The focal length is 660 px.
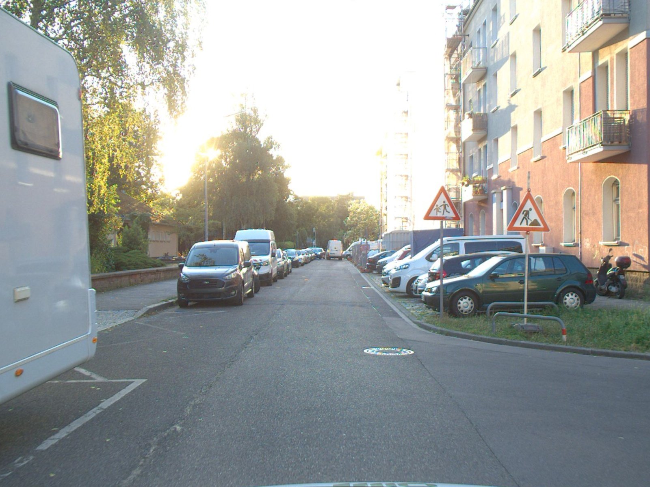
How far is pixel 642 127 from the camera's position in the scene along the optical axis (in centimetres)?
1809

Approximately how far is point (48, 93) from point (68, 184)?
0.76 m

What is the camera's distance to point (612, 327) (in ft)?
37.2

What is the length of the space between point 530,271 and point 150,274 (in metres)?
16.4

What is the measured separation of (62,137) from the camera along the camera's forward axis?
583 cm

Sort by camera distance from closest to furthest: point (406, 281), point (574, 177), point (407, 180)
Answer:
point (406, 281) < point (574, 177) < point (407, 180)

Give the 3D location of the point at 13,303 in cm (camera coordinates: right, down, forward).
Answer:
(-222, 41, 477)

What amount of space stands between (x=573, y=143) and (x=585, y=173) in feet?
5.19

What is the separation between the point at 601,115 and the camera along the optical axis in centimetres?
1893

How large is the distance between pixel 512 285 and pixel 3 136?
12.2 metres

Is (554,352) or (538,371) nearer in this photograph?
(538,371)

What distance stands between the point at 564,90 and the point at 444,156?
1817 cm

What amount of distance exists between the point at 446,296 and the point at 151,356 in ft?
24.1

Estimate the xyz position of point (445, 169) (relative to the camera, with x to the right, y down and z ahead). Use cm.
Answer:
(792, -462, 4291)

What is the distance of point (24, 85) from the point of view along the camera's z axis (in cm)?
524

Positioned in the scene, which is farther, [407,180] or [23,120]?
[407,180]

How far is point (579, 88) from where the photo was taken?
2307cm

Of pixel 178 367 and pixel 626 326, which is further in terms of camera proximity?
pixel 626 326

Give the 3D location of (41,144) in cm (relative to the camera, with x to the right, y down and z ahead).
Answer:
(-235, -78, 553)

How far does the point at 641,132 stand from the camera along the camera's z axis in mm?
18128

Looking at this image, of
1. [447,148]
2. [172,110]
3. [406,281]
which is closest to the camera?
[172,110]

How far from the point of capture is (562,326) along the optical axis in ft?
38.1

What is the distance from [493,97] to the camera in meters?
35.8
